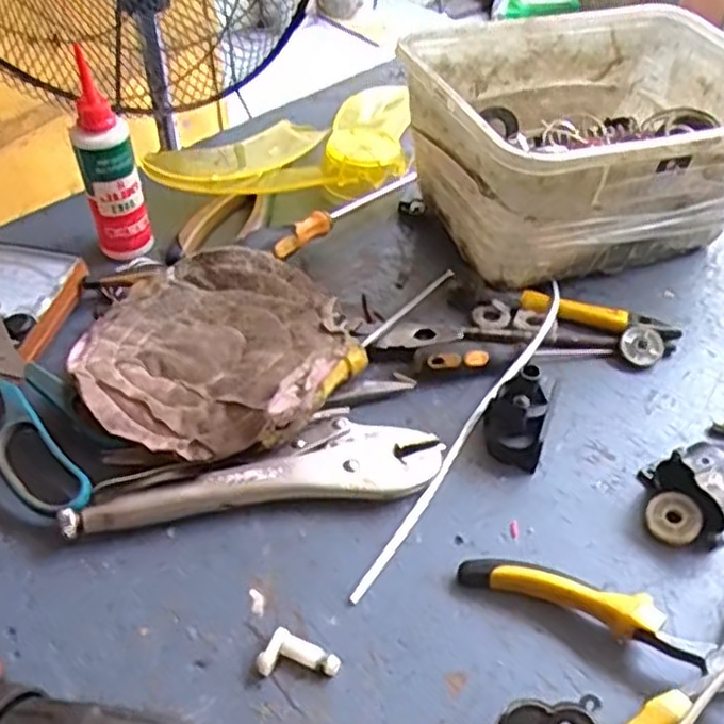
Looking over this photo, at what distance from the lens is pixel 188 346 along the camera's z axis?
1.681 ft

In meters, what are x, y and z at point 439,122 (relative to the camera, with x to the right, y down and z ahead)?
(0.055, -0.172, 0.556)

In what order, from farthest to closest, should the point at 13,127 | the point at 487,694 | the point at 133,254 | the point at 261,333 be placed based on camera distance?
the point at 13,127
the point at 133,254
the point at 261,333
the point at 487,694

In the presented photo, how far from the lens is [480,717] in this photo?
37.9cm

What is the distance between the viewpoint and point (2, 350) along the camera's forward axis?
0.50 meters

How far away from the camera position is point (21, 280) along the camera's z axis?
56.1cm

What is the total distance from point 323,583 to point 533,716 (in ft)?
0.42

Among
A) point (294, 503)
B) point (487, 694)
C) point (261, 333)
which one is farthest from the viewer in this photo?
point (261, 333)

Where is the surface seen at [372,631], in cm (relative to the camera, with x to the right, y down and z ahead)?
(0.5, 14.3, 41.0)

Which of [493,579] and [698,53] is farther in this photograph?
[698,53]

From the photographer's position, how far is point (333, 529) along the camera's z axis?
17.79 inches

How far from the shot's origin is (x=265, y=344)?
506mm

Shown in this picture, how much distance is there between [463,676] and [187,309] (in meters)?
0.30

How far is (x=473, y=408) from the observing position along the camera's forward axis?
51.4 centimetres

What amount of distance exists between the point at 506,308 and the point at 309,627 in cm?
27.8

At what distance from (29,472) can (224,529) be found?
13.9 cm

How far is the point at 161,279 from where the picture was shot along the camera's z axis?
0.56m

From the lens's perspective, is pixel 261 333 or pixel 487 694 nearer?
pixel 487 694

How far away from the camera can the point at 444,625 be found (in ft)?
1.35

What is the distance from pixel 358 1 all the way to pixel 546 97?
6.911 feet

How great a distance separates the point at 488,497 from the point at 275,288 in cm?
21.4

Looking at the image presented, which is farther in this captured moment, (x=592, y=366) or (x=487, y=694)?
(x=592, y=366)

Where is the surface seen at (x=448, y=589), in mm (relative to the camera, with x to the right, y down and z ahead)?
(48, 126, 428)
